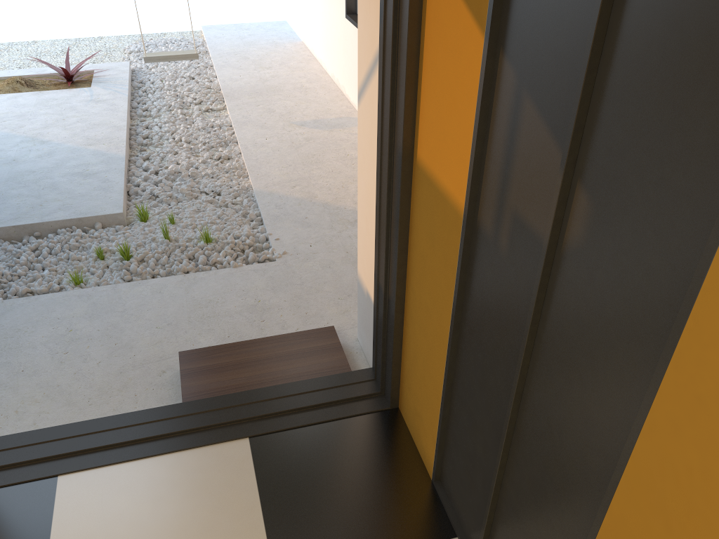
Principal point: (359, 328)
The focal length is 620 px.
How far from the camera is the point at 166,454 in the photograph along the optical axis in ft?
7.33

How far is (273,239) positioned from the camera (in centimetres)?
368

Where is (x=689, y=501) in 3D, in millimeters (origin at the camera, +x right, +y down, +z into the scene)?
(477, 250, 894)

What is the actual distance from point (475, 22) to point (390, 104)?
49 centimetres

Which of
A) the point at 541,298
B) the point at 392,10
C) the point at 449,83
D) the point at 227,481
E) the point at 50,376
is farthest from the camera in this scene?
the point at 50,376

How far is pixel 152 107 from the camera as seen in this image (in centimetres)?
551

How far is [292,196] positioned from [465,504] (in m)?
2.73

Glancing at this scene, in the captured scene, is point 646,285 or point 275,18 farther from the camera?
point 275,18

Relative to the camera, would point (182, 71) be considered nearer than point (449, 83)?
No

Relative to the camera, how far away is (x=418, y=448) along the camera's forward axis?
2239 millimetres

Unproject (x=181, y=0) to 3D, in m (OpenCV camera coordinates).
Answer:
(-3.52, -6.49, 12.28)

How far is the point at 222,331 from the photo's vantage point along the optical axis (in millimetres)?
2998

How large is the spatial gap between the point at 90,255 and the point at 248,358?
1.47 metres

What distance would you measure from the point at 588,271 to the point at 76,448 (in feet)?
6.25

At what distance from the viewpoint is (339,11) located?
5418mm

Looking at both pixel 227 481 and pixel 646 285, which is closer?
pixel 646 285

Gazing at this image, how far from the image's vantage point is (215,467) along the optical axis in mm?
2189

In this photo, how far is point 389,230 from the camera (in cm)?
201

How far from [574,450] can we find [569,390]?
125 mm

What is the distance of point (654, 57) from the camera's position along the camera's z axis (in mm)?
847

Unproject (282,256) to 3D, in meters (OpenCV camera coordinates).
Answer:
(-0.44, -0.41, 3.53)

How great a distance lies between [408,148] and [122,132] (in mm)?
3788

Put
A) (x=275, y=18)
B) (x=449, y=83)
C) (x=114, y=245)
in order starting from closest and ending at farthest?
(x=449, y=83), (x=114, y=245), (x=275, y=18)
